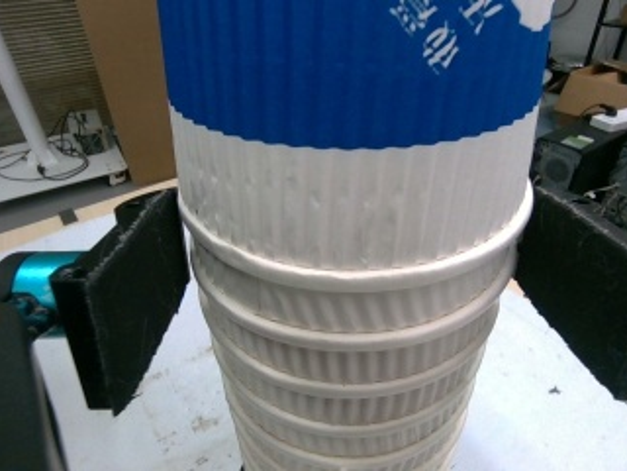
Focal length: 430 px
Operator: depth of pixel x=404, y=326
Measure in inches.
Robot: 3.0 inches
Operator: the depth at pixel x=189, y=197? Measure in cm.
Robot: 7.7 centimetres
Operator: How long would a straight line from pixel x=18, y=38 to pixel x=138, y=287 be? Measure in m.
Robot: 2.607 metres
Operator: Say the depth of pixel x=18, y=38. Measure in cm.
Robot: 205.8 centimetres
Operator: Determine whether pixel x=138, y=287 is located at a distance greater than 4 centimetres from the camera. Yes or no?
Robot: yes
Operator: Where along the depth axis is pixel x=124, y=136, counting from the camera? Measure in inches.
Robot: 74.2 inches
